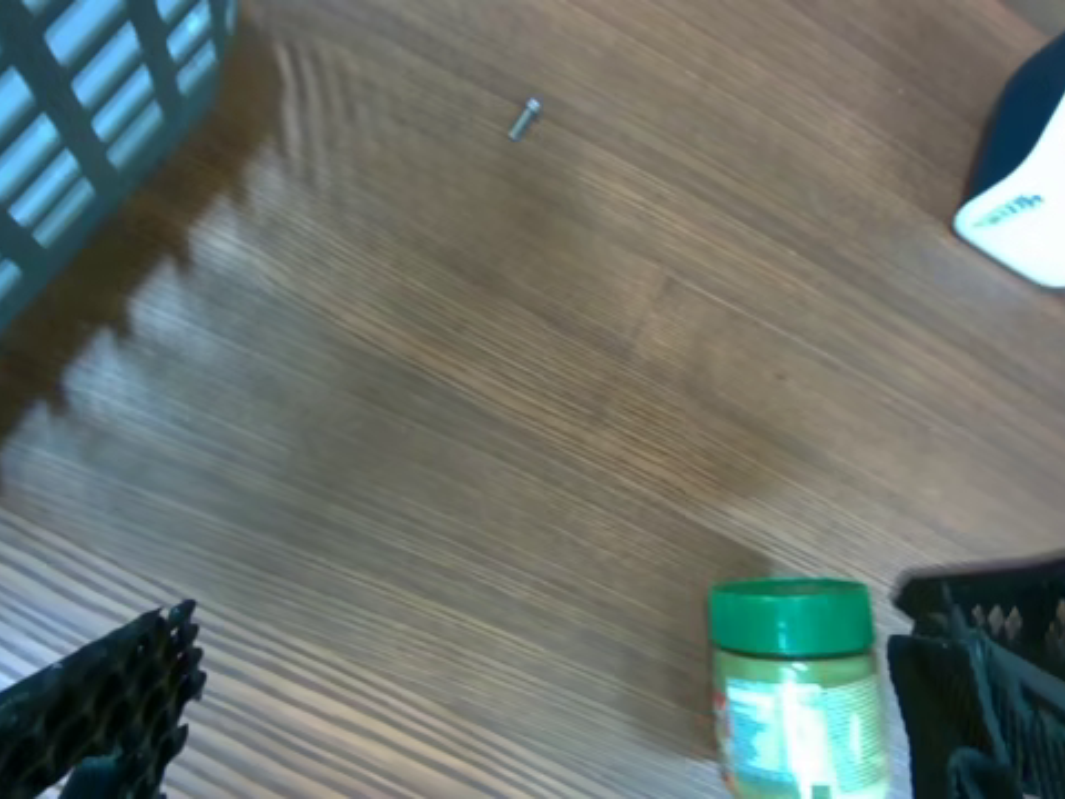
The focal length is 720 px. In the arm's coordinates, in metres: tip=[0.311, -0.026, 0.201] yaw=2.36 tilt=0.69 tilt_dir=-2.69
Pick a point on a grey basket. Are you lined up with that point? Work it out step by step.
Grey basket: pixel (18, 103)
Where the gripper would land if it went straight down: (405, 572)
Offset right in the picture ≈ -0.111 m
Offset up in the picture ≈ 0.121 m
Picture right, in the arm's axes = (cos(yaw), sin(yaw)) = (cos(2.36), sin(2.36)) = (-0.710, 0.704)
Picture up, in the arm's axes = (-sin(yaw), cos(yaw)) = (-0.704, -0.710)
Move = offset right · picture right + offset up · picture up = -0.111 · (-0.710, 0.704) + 0.121 · (-0.704, -0.710) = (-0.006, -0.164) m
Goal = tip + move = (0.311, -0.026) + (-0.006, -0.164) = (0.305, -0.190) m
Length of the move = √((-0.006)² + (-0.164)²) = 0.164 m
Lined up (within 0.02 m)? 0.164 ≥ 0.02, so no
